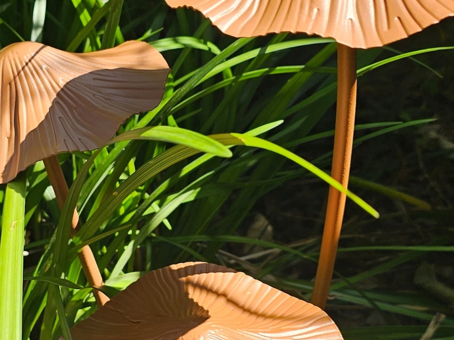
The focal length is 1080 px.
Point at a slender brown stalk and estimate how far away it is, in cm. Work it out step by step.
Pixel: (337, 169)
Edge pixels: (322, 306), (351, 48)
Apparent span = √((351 - 322)² + (306 - 48)²) = 260 px
Physical span ≈ 13.2 cm
Distance from the camera = focal length × physical span / apparent span = 1080 × 13.2 / 260 = 54.8 cm
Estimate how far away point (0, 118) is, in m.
0.541
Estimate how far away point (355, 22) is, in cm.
46.0
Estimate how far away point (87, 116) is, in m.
0.539
